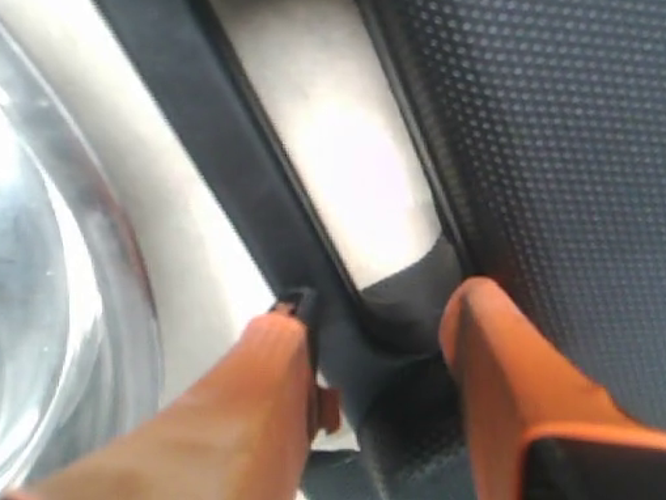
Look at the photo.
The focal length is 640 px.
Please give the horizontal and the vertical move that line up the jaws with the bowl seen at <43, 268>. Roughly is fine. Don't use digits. eight centimetres to the left and zero centimetres up
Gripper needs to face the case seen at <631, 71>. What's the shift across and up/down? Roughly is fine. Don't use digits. four centimetres to the right and five centimetres up
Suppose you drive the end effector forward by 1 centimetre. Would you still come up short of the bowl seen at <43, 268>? yes
